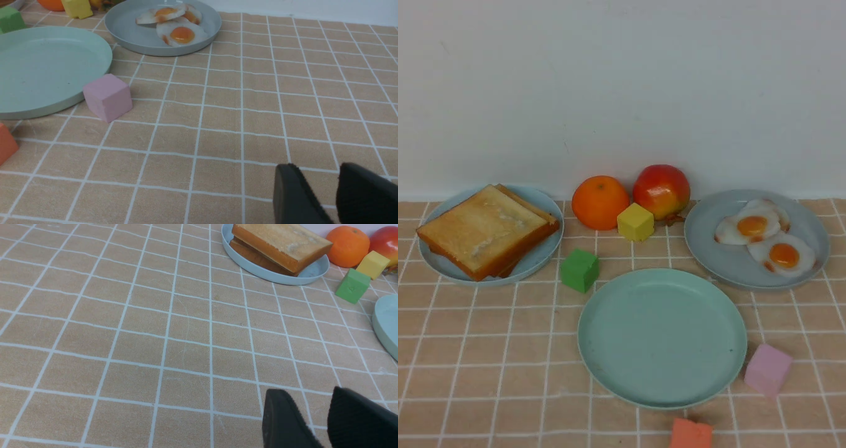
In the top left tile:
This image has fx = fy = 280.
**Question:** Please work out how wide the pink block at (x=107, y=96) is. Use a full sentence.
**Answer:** The pink block at (x=107, y=96) is roughly 52 mm across.

